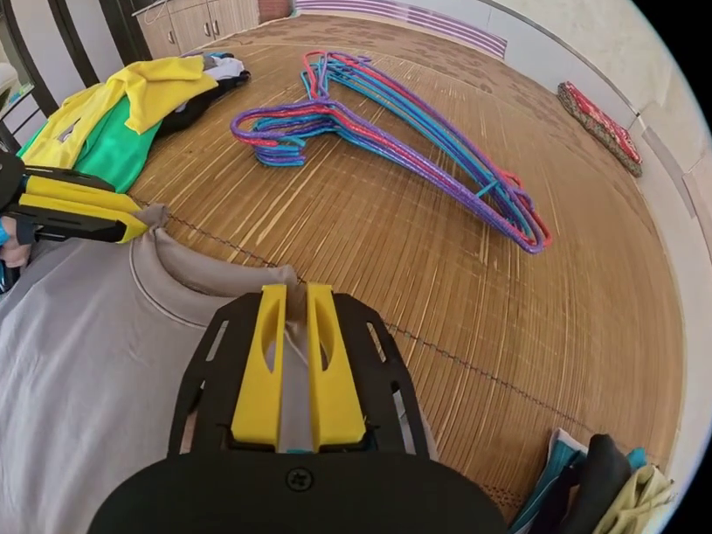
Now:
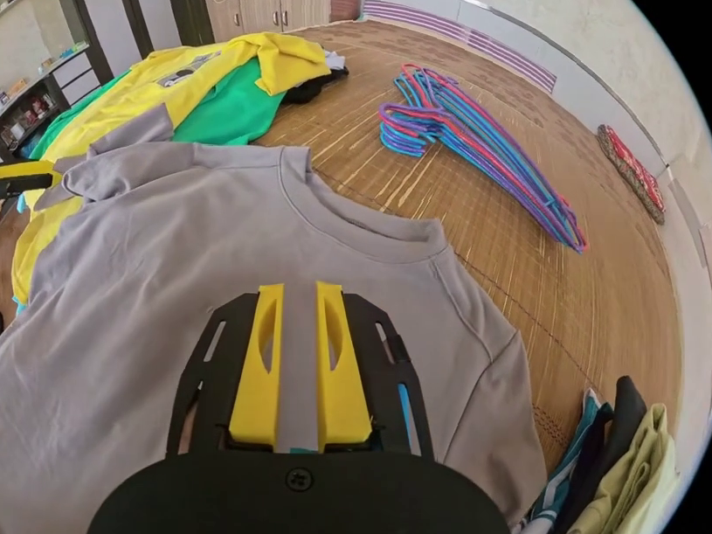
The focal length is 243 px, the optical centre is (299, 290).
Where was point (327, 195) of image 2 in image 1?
[172, 252]
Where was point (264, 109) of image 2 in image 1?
[134, 152]
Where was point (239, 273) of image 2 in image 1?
[90, 359]
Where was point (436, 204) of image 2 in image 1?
[313, 227]
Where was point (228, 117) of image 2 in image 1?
[99, 172]
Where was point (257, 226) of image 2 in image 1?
[102, 305]
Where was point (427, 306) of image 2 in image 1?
hidden
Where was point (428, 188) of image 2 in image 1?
[305, 207]
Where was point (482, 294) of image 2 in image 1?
hidden
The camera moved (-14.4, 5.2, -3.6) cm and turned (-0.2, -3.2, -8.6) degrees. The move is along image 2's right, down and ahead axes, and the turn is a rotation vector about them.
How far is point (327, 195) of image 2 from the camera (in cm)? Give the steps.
In image 1: (172, 252)
Lens distortion: too large to triangulate
Depth by eye ≈ 26.4 cm
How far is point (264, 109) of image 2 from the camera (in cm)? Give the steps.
In image 1: (134, 152)
Lens distortion: too large to triangulate
Depth by eye ≈ 33.5 cm
